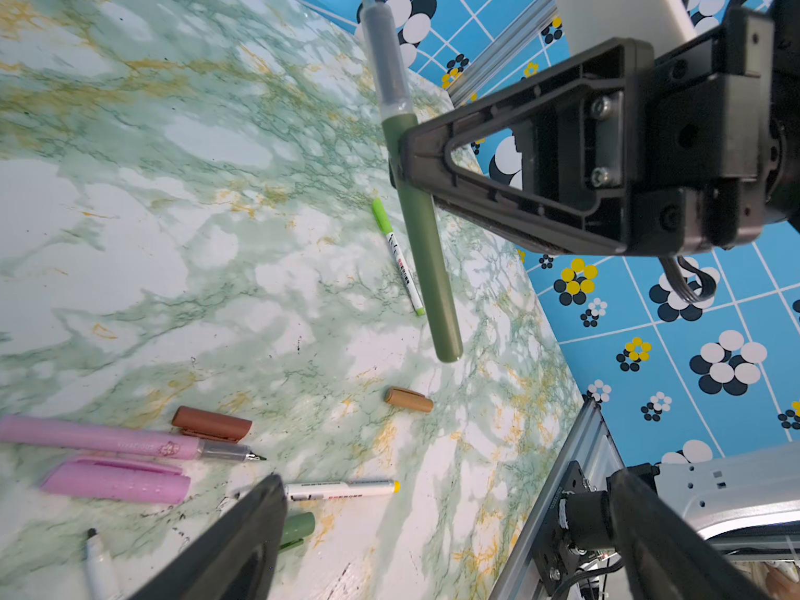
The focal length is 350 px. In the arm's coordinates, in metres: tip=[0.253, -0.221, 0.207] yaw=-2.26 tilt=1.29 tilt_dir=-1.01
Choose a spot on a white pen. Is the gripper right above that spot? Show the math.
White pen: pixel (375, 488)
Where the gripper would land: (185, 547)
Offset right in the picture ≈ 0.118 m
Offset up in the picture ≈ 0.043 m
Picture right, in the arm's axes = (cos(yaw), sin(yaw)) = (cos(-2.26), sin(-2.26)) = (-0.636, -0.772)
Picture up, in the arm's axes = (-sin(yaw), cos(yaw)) = (0.772, -0.636)
Move = offset right × picture right + offset up × picture up = 0.118 × (-0.636, -0.772) + 0.043 × (0.772, -0.636) = (-0.042, -0.118) m
Target = tip + move = (0.253, -0.221) + (-0.042, -0.118) = (0.211, -0.339) m
Length of the move = √((-0.042)² + (-0.118)²) = 0.125 m
Lined up (within 0.02 m)? 0.125 ≥ 0.02, so no
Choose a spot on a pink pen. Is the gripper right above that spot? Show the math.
Pink pen: pixel (37, 431)
Where the gripper would land: (185, 547)
Offset right in the picture ≈ -0.081 m
Offset up in the picture ≈ 0.037 m
Picture right, in the arm's axes = (cos(yaw), sin(yaw)) = (cos(-2.26), sin(-2.26)) = (-0.636, -0.772)
Picture up, in the arm's axes = (-sin(yaw), cos(yaw)) = (0.772, -0.636)
Move = offset right × picture right + offset up × picture up = -0.081 × (-0.636, -0.772) + 0.037 × (0.772, -0.636) = (0.080, 0.039) m
Target = tip + move = (0.253, -0.221) + (0.080, 0.039) = (0.333, -0.182) m
Length of the move = √(0.080² + 0.039²) = 0.089 m
Lined up (within 0.02 m)? 0.089 ≥ 0.02, so no
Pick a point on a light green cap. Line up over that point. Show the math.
Light green cap: pixel (379, 205)
Where the gripper would land: (185, 547)
Offset right in the picture ≈ 0.068 m
Offset up in the picture ≈ 0.320 m
Picture right, in the arm's axes = (cos(yaw), sin(yaw)) = (cos(-2.26), sin(-2.26)) = (-0.636, -0.772)
Picture up, in the arm's axes = (-sin(yaw), cos(yaw)) = (0.772, -0.636)
Move = offset right × picture right + offset up × picture up = 0.068 × (-0.636, -0.772) + 0.320 × (0.772, -0.636) = (0.204, -0.256) m
Target = tip + move = (0.253, -0.221) + (0.204, -0.256) = (0.457, -0.477) m
Length of the move = √(0.204² + (-0.256)²) = 0.327 m
Lined up to begin with (within 0.02 m)? 0.327 ≥ 0.02, so no
